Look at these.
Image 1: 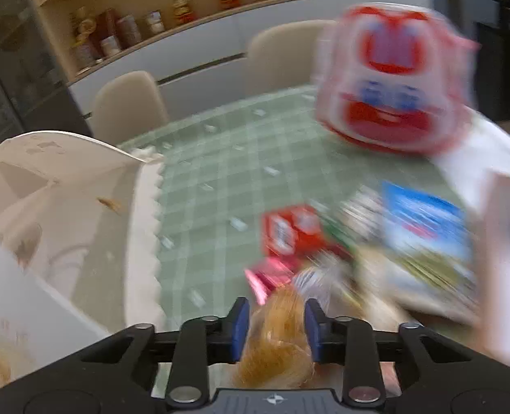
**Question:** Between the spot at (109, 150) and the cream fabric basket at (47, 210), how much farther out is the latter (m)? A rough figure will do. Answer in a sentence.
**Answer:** The depth of the cream fabric basket at (47, 210) exceeds that of the spot at (109, 150) by 0.10 metres.

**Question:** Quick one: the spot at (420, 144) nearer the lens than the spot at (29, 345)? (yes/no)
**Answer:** No

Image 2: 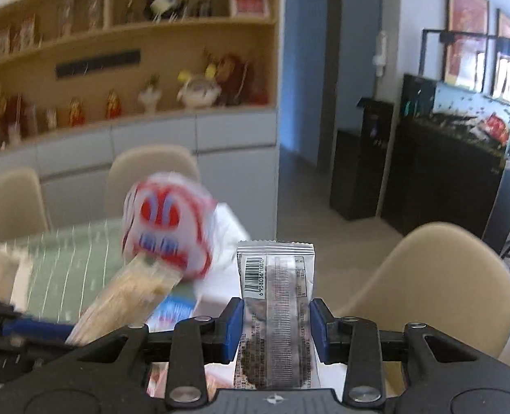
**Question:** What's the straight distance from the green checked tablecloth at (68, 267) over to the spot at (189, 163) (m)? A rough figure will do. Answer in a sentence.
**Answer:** The distance of the green checked tablecloth at (68, 267) from the spot at (189, 163) is about 0.63 metres.

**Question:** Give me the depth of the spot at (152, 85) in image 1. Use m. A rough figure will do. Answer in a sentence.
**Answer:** From where the picture was taken, the spot at (152, 85) in image 1 is about 0.95 metres away.

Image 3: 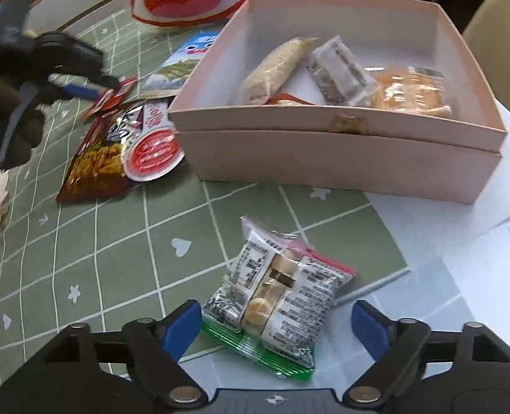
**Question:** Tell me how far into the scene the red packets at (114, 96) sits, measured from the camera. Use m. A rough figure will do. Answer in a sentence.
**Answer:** The depth of the red packets at (114, 96) is 0.33 metres.

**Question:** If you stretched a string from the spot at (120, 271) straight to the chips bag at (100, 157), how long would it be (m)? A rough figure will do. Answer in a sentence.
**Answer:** The straight-line distance between the spot at (120, 271) and the chips bag at (100, 157) is 0.12 metres.

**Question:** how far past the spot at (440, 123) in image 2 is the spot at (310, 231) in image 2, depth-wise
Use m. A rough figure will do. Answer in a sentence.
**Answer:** Subtracting the depth of the spot at (440, 123) in image 2 from that of the spot at (310, 231) in image 2 gives 0.55 metres.

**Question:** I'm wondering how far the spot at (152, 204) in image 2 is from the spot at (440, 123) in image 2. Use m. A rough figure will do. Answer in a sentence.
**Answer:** A straight line from the spot at (440, 123) in image 2 to the spot at (152, 204) in image 2 would be 2.02 metres long.

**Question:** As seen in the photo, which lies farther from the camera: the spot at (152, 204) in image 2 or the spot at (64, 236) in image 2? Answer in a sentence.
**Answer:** As for the spot at (152, 204) in image 2 and the spot at (64, 236) in image 2, the farther away is the spot at (64, 236) in image 2.

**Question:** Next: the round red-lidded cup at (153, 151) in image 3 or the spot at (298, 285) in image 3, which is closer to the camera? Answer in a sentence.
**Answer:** Comparing the round red-lidded cup at (153, 151) in image 3 and the spot at (298, 285) in image 3, the smaller distance from the camera belongs to the spot at (298, 285) in image 3.

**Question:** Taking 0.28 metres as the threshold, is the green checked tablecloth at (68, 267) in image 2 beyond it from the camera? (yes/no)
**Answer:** Yes

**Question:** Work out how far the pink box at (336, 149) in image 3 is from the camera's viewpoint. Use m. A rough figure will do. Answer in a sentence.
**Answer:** In camera coordinates, the pink box at (336, 149) in image 3 has a depth of 0.17 metres.

